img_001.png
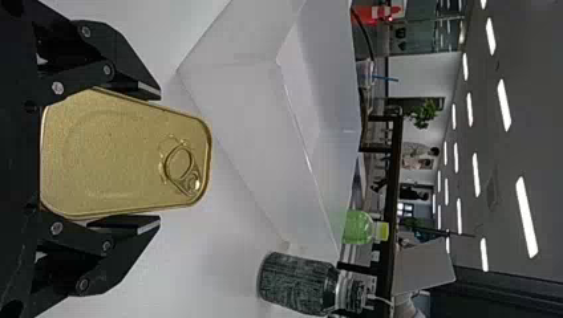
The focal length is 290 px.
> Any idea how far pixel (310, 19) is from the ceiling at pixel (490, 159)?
around 6.049 meters
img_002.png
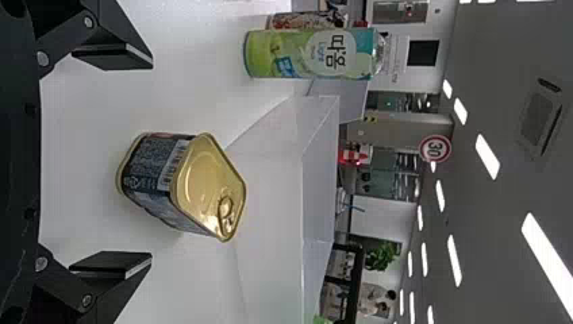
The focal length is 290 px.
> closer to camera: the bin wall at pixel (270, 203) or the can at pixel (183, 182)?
the can
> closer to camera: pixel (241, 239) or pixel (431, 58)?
pixel (241, 239)
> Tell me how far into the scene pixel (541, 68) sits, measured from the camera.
around 3.565 meters
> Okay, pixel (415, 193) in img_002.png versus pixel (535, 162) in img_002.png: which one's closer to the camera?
pixel (535, 162) in img_002.png
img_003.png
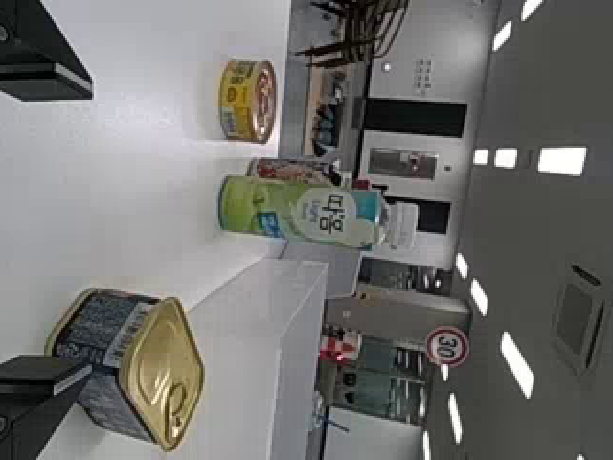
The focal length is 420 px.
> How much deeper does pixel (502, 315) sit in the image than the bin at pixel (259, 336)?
around 5.613 meters
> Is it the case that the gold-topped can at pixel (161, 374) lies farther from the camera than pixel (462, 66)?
no
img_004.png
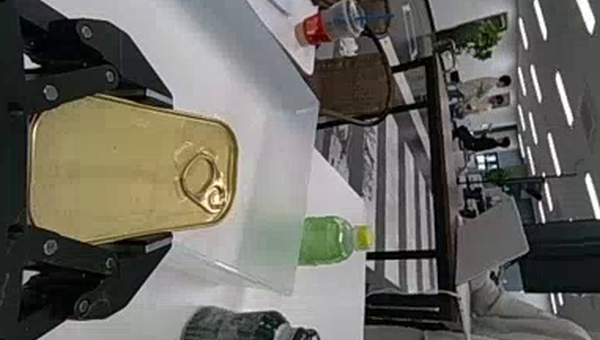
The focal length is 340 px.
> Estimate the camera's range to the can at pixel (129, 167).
around 0.139 meters
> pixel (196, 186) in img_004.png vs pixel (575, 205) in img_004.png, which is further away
pixel (575, 205) in img_004.png
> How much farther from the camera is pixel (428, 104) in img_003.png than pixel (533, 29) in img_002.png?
5.624 meters
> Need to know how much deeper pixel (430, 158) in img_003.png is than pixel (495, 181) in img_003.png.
around 2.418 meters
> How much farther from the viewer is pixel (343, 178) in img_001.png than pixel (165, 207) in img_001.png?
around 0.343 meters
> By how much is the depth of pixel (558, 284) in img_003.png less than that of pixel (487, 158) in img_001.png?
0.906 meters
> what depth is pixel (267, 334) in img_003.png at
around 0.323 meters
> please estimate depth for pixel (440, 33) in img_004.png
around 8.247 meters
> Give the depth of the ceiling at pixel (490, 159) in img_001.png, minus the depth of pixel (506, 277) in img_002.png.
1.363 meters
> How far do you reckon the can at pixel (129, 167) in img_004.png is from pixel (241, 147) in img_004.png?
around 0.321 meters
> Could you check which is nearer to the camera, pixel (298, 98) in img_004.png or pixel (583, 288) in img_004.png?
pixel (298, 98) in img_004.png
